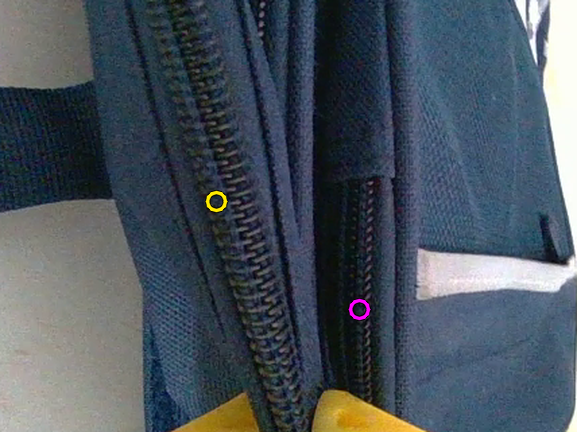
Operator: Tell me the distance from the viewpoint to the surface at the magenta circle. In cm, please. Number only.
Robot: 10.3
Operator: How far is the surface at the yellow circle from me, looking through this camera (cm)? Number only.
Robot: 6.9
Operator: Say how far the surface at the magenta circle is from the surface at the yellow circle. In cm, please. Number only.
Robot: 4.6
